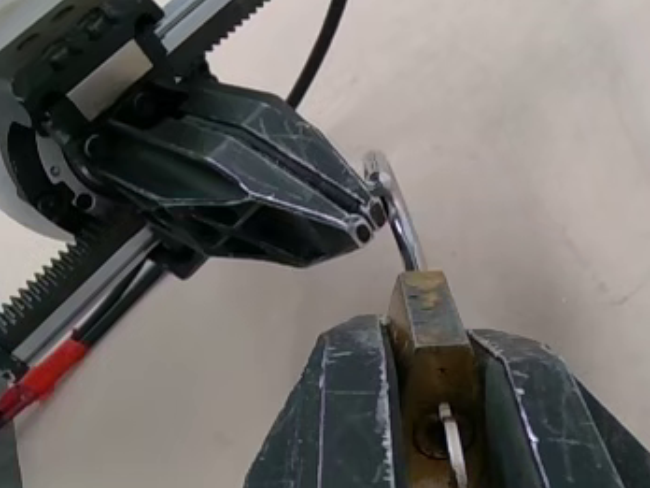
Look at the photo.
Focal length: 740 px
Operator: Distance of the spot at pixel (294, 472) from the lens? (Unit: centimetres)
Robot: 6.5 centimetres
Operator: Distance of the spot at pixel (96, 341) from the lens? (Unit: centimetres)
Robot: 32.2 centimetres
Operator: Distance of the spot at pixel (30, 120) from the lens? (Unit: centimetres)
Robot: 15.6 centimetres
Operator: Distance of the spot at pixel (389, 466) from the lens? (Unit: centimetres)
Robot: 6.3 centimetres
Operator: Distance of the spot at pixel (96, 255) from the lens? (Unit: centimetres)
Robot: 17.6 centimetres
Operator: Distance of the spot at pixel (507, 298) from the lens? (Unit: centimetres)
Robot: 20.3 centimetres
